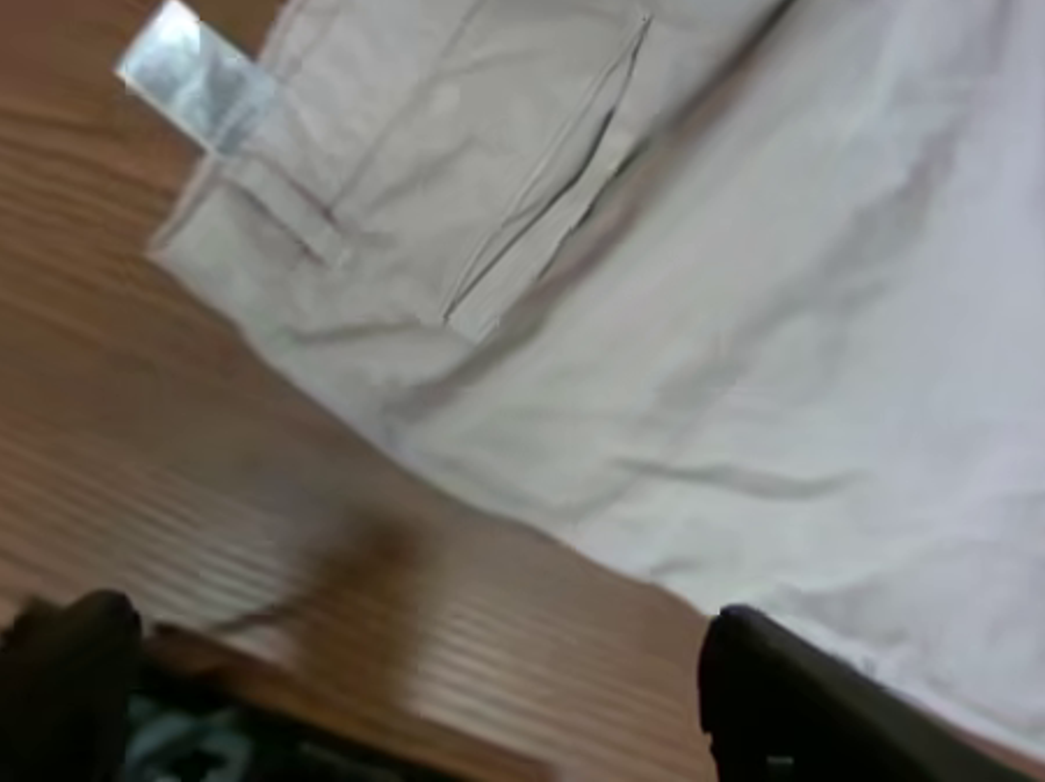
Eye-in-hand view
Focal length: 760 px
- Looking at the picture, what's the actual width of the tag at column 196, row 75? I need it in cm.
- 3.8 centimetres
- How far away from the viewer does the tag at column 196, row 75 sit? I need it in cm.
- 29.3 centimetres
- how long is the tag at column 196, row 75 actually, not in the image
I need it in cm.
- 5.4 centimetres
